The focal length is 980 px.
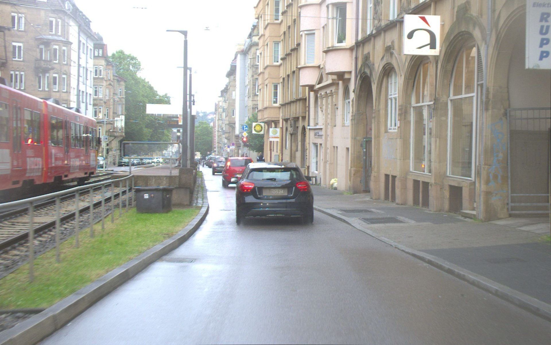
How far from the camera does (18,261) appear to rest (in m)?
14.7

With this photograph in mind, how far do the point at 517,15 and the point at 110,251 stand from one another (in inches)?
369

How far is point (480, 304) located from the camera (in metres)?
10.6

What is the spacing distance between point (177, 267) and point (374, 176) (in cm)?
2521

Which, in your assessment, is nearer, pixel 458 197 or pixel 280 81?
pixel 458 197

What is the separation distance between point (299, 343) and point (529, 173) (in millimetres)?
13502

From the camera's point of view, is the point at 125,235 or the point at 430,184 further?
the point at 430,184

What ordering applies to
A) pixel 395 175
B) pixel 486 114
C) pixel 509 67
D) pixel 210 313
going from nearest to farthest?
pixel 210 313 → pixel 509 67 → pixel 486 114 → pixel 395 175

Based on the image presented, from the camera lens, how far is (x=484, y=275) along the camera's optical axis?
12422 millimetres

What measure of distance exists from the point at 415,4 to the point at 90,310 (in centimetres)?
2127

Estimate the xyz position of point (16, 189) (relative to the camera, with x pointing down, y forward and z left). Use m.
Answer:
(0.65, 30.91, 8.08)

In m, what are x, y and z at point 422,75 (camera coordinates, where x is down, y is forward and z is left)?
(-2.72, 28.74, -4.36)

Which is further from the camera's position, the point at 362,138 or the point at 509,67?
the point at 362,138

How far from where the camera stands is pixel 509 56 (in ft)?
66.1

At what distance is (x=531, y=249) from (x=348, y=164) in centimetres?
2773

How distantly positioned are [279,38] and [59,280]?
66.1m

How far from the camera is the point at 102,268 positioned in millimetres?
12584

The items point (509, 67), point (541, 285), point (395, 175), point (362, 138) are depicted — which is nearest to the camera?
point (541, 285)

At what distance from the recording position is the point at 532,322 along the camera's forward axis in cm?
956

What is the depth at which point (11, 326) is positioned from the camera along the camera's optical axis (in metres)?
8.29

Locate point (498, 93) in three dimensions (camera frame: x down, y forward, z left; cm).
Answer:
(-155, 2038, -466)

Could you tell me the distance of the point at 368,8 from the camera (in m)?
38.2

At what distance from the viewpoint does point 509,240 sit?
17.2 metres
